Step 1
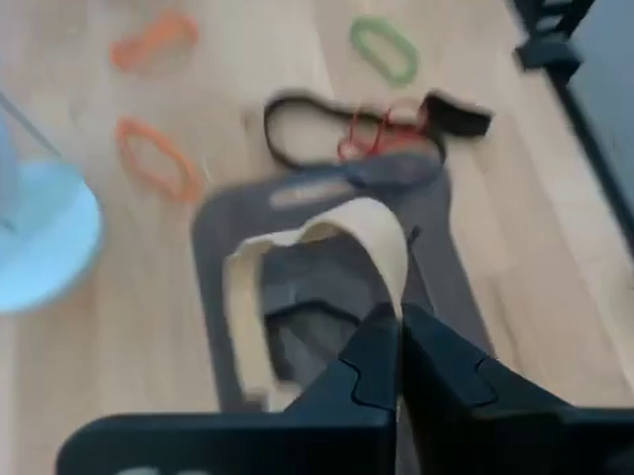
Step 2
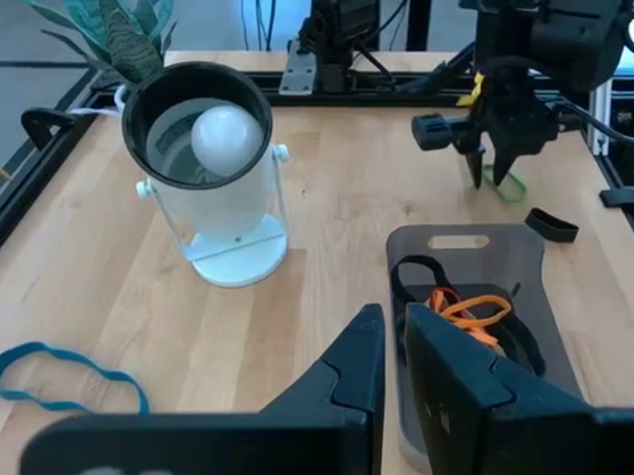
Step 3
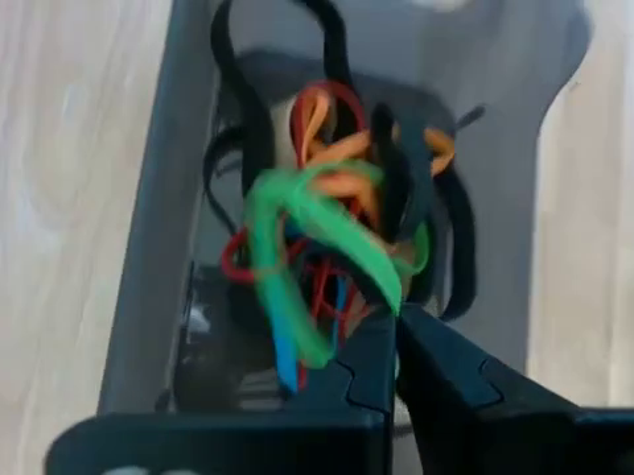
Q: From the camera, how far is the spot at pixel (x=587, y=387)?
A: 8.8 inches
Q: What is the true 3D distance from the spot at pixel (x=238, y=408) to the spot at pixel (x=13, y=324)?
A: 3.6 inches
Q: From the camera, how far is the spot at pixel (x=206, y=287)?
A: 7.2 inches
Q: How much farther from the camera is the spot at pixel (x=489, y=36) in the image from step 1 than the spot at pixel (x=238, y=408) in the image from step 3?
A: 7.6 inches
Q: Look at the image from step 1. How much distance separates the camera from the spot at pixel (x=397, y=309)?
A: 4.0 inches
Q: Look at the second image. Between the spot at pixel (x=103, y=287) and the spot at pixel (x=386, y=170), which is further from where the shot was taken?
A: The spot at pixel (x=386, y=170)
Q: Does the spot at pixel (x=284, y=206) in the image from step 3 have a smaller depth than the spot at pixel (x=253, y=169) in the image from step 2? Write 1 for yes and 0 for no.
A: 1
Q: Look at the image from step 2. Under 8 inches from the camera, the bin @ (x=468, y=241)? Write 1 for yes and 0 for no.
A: 0
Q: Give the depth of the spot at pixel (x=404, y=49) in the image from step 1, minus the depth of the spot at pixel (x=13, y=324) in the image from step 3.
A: 7.8 inches
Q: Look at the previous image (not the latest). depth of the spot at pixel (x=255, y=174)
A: 13.1 inches
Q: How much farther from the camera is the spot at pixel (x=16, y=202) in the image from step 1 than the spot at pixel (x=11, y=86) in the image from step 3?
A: 4.1 inches
